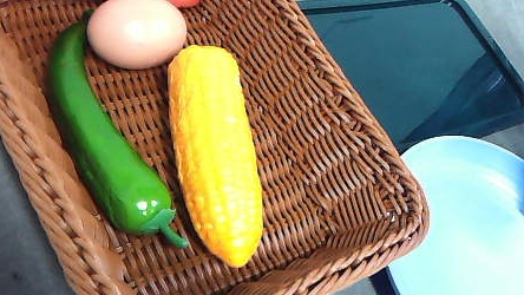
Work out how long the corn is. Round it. approx. 13 centimetres
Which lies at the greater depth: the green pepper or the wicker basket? the wicker basket
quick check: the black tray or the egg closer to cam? the egg
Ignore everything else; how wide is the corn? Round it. approx. 4 centimetres
